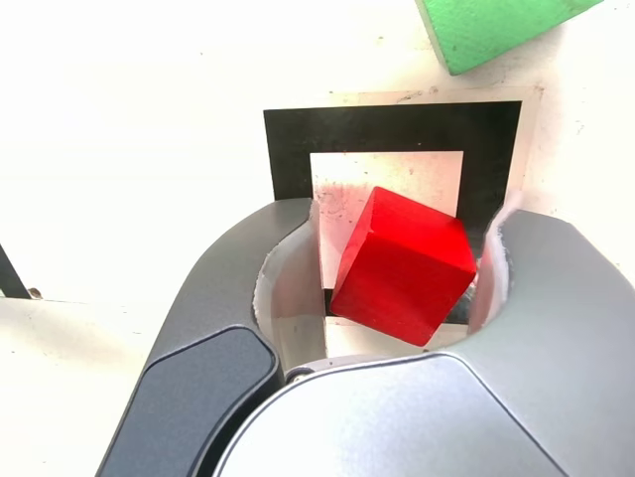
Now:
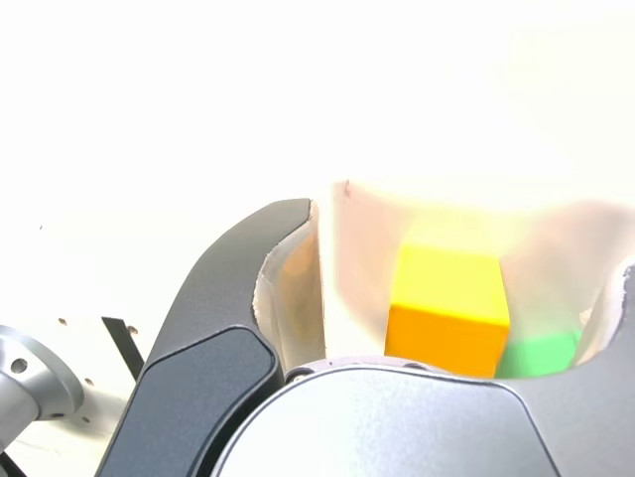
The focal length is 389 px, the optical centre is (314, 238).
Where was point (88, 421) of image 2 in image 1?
out of view
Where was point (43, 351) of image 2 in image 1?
out of view
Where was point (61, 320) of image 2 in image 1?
out of view
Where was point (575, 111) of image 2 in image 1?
out of view
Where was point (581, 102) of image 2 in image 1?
out of view
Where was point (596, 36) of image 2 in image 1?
out of view
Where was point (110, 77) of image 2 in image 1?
out of view
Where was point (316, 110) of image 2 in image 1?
out of view
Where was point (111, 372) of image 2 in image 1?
out of view
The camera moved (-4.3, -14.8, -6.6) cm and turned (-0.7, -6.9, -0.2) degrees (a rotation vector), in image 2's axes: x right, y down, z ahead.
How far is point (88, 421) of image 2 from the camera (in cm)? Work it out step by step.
Same point in image 1: out of view, so can't triangulate
Depth ≈ 35.5 cm
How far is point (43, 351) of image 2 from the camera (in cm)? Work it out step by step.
Same point in image 1: out of view, so can't triangulate
Depth ≈ 30.2 cm
